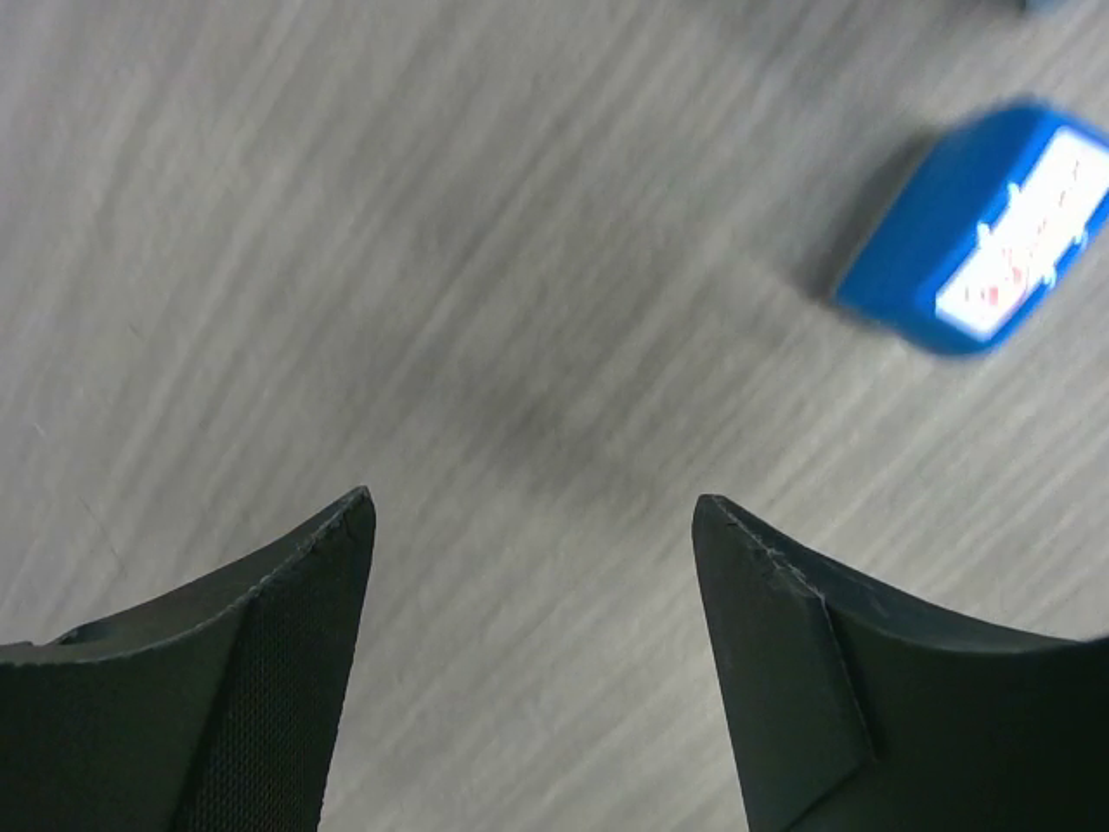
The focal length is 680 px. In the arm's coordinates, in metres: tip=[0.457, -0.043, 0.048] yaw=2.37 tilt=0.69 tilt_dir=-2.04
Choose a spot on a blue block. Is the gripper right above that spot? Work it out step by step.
Blue block: pixel (1002, 207)
Going straight down, the gripper lands at: (570, 462)
Error right in the picture ≈ 0.077 m
Error up in the picture ≈ 0.060 m
Picture right, in the arm's axes = (cos(yaw), sin(yaw)) = (cos(2.37), sin(2.37)) = (-0.717, 0.697)
Picture up, in the arm's axes = (-sin(yaw), cos(yaw)) = (-0.697, -0.717)
Move = error right × picture right + error up × picture up = 0.077 × (-0.717, 0.697) + 0.060 × (-0.697, -0.717) = (-0.097, 0.011) m
Target = tip + move = (0.457, -0.043) + (-0.097, 0.011) = (0.360, -0.032) m
Distance to move = √((-0.097)² + 0.011²) = 0.098 m
Lined up (within 0.02 m)? 0.098 ≥ 0.02, so no
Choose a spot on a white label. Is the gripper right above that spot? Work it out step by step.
White label: pixel (1049, 208)
Going straight down, the gripper lands at: (570, 462)
Error right in the picture ≈ 0.083 m
Error up in the picture ≈ 0.060 m
Picture right, in the arm's axes = (cos(yaw), sin(yaw)) = (cos(2.37), sin(2.37)) = (-0.717, 0.697)
Picture up, in the arm's axes = (-sin(yaw), cos(yaw)) = (-0.697, -0.717)
Move = error right × picture right + error up × picture up = 0.083 × (-0.717, 0.697) + 0.060 × (-0.697, -0.717) = (-0.101, 0.015) m
Target = tip + move = (0.457, -0.043) + (-0.101, 0.015) = (0.356, -0.028) m
Distance to move = √((-0.101)² + 0.015²) = 0.102 m
Lined up (within 0.02 m)? 0.102 ≥ 0.02, so no
